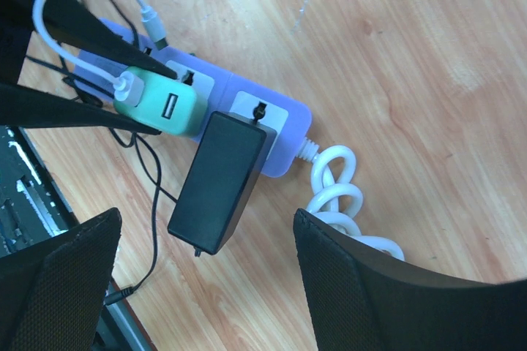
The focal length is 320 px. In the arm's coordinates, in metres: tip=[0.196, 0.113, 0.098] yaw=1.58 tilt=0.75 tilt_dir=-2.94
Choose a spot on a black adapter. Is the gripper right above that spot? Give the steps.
Black adapter: at (238, 139)
Going straight down, the gripper lands at: (210, 210)
Offset right in the image ≈ 0.013 m
Offset up in the image ≈ 0.036 m
Image right, in the arm's axes = (cos(yaw), sin(yaw)) = (cos(1.58), sin(1.58)) = (-0.009, 1.000)
Image up, in the arm's axes = (-sin(yaw), cos(yaw)) = (-1.000, -0.009)
Move = offset right * image right + offset up * image up = 0.013 * (-0.009, 1.000) + 0.036 * (-1.000, -0.009) = (-0.036, 0.013) m
Goal = tip + move = (0.196, 0.113) + (-0.036, 0.013) = (0.160, 0.126) m
Distance to move = sqrt((-0.036)^2 + 0.013^2) = 0.038 m
Lined up (within 0.02 m)? 0.038 >= 0.02, so no
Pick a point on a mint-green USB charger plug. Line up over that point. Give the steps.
Mint-green USB charger plug: at (170, 109)
Going straight down, the gripper lands at: (210, 210)
Offset right in the image ≈ -0.020 m
Offset up in the image ≈ 0.050 m
Image right, in the arm's axes = (cos(yaw), sin(yaw)) = (cos(1.58), sin(1.58)) = (-0.009, 1.000)
Image up, in the arm's axes = (-sin(yaw), cos(yaw)) = (-1.000, -0.009)
Move = offset right * image right + offset up * image up = -0.020 * (-0.009, 1.000) + 0.050 * (-1.000, -0.009) = (-0.050, -0.020) m
Goal = tip + move = (0.196, 0.113) + (-0.050, -0.020) = (0.146, 0.093) m
Distance to move = sqrt((-0.050)^2 + (-0.020)^2) = 0.054 m
Lined up already (within 0.02 m)? 0.054 >= 0.02, so no
